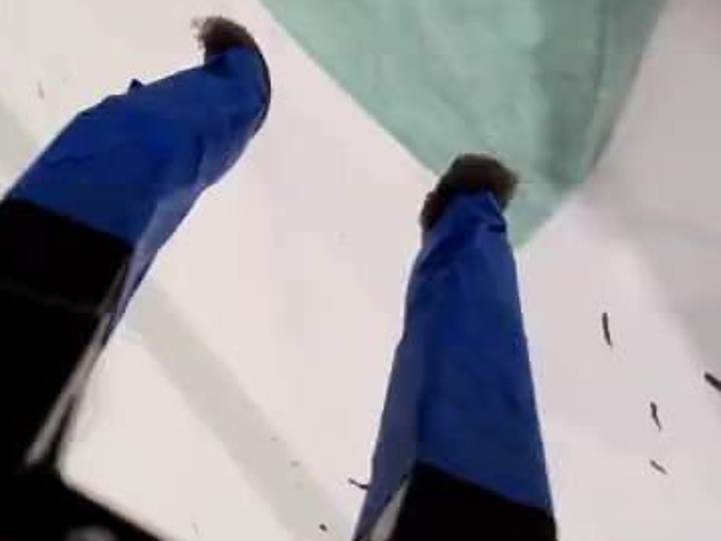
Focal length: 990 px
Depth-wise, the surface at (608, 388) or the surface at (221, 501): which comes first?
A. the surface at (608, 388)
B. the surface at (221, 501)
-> A
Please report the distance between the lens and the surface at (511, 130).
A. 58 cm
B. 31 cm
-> B
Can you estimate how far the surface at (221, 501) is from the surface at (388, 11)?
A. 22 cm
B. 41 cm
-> A
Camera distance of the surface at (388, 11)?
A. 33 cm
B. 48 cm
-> A
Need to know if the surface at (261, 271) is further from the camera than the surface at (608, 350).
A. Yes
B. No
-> A
